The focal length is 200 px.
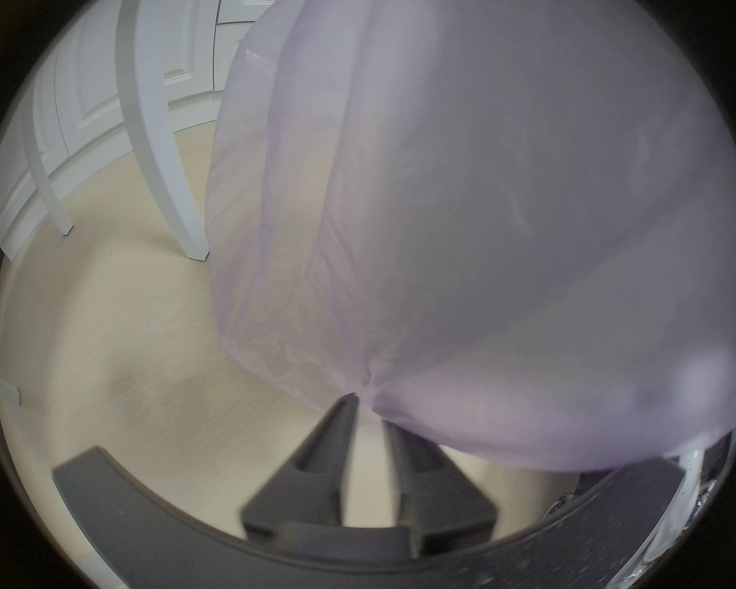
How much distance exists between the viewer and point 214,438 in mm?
117

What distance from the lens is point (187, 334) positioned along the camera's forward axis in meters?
0.146

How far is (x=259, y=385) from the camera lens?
0.151 m

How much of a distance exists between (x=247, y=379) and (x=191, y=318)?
3.33 inches

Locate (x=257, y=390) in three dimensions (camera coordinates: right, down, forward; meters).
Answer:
(-0.095, 0.082, 0.148)

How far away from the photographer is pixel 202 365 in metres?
0.140

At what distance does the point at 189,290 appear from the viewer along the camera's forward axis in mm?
165

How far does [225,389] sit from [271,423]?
0.049 m

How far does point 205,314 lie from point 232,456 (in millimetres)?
132

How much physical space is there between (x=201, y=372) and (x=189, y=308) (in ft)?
0.214

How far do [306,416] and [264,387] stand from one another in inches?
1.72

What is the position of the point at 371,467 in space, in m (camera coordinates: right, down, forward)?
(0.004, 0.154, 0.143)

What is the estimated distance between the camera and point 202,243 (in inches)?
6.74

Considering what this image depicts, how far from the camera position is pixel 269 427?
5.39 inches

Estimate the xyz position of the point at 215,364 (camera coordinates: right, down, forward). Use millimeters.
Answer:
(-136, 61, 145)

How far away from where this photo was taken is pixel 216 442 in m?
0.115

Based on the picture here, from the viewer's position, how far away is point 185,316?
0.499 feet
